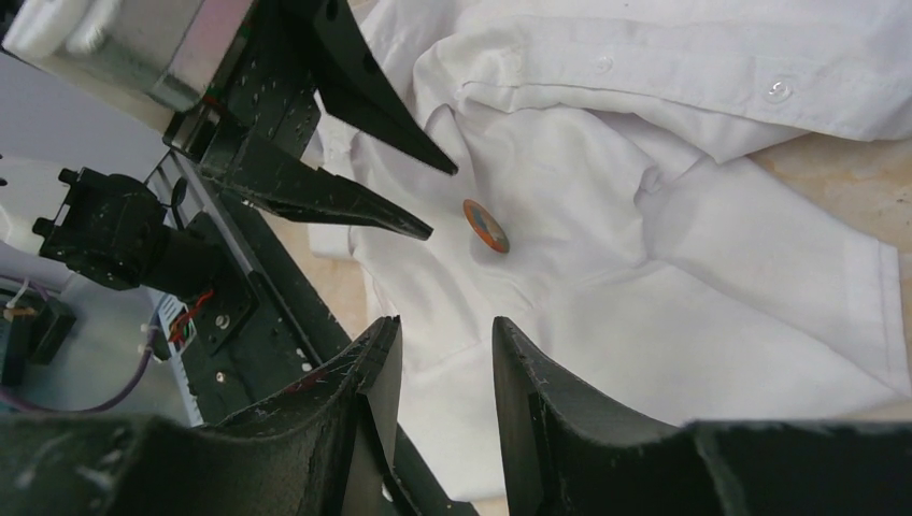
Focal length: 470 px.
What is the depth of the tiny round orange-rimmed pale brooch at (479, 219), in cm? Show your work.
Physical size ≈ 4.3 cm
Edge pixels: (463, 201), (508, 251)
Size in pixels = √((508 − 463)² + (251 − 201)²) = 67 px
Depth = focal length × physical size ÷ size in pixels = 470 × 4.3 ÷ 67 = 30.2 cm
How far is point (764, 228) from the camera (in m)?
0.243
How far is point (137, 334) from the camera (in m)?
0.531
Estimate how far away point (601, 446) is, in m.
0.042
